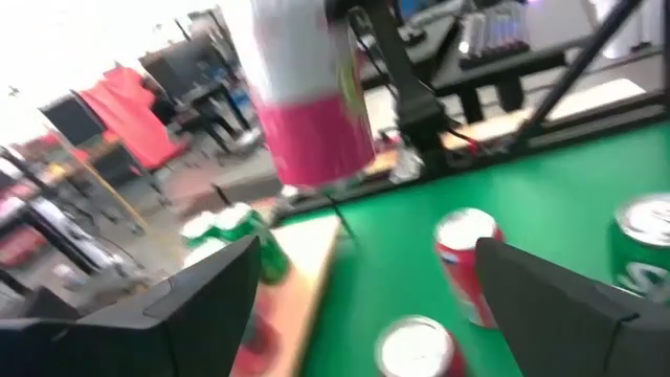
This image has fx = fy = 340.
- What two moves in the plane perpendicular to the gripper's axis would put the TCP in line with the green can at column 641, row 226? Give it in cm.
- Go 21.0cm right and 5.2cm down.
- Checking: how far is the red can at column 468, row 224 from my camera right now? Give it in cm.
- About 32.9cm from the camera.
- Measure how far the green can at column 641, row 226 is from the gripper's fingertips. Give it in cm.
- Something like 25.0cm.
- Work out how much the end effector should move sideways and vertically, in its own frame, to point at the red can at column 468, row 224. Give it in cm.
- You'd move 11.6cm right and 8.7cm down.
